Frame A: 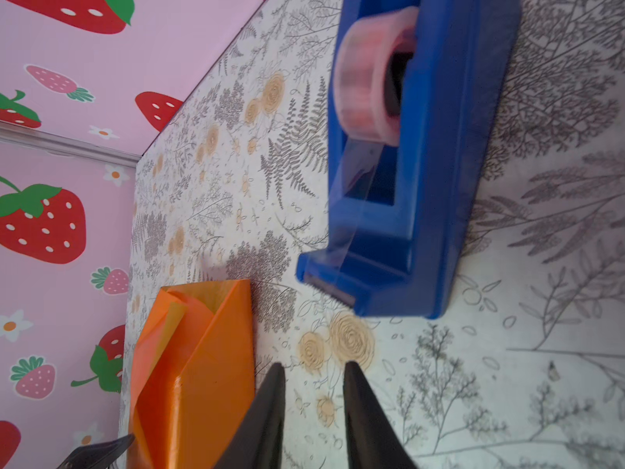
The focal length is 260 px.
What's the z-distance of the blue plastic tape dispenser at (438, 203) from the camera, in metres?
0.11

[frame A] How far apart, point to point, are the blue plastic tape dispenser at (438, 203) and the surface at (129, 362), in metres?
0.77

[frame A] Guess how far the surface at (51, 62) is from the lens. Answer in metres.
0.44

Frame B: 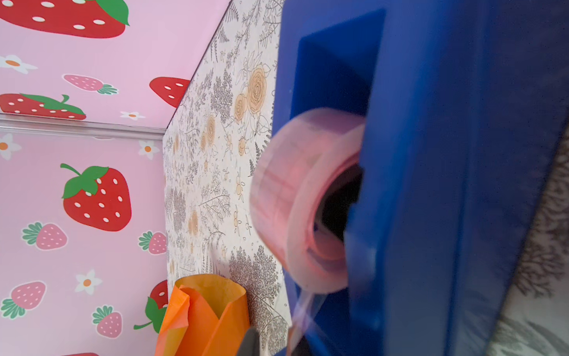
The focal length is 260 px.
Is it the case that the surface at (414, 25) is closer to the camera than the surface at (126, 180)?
Yes.

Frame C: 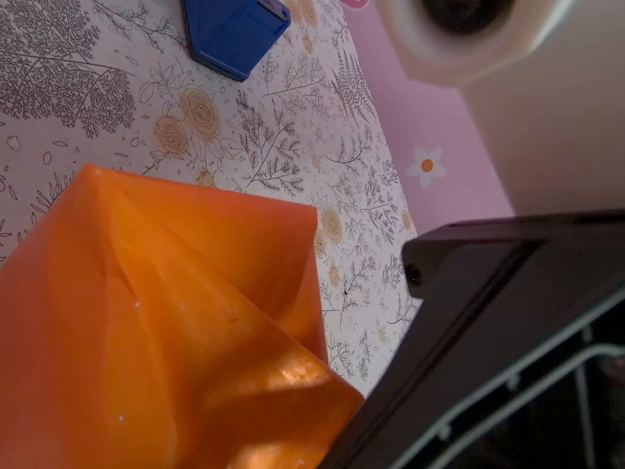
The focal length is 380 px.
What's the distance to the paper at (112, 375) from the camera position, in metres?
0.07

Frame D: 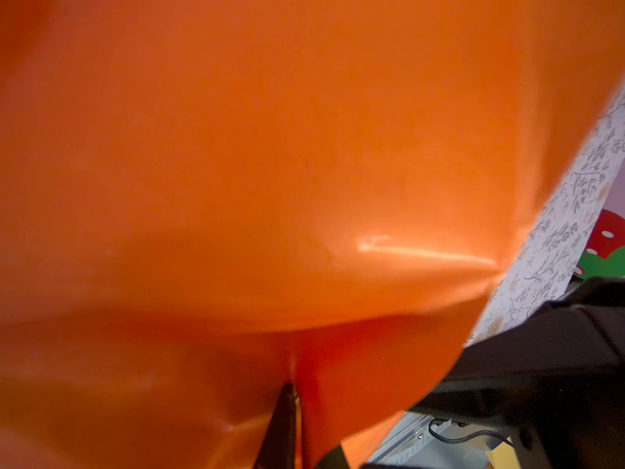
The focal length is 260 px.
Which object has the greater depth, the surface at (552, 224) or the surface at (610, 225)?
surface at (610, 225)

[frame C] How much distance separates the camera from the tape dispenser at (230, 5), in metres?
0.29

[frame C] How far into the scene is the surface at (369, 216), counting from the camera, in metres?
0.52

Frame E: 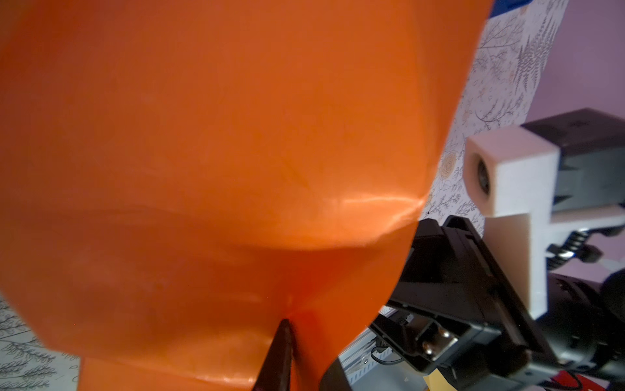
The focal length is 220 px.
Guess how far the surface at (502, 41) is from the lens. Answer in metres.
0.29

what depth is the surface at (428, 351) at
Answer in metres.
0.13

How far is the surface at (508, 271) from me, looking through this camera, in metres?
0.12

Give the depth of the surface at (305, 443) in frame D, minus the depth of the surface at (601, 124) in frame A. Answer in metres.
-0.04

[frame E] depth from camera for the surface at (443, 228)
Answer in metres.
0.15

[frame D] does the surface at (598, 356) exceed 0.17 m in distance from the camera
No.

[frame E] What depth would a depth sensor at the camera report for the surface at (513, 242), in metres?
0.11

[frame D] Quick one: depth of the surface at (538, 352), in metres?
0.09

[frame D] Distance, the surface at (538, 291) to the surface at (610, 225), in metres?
0.20

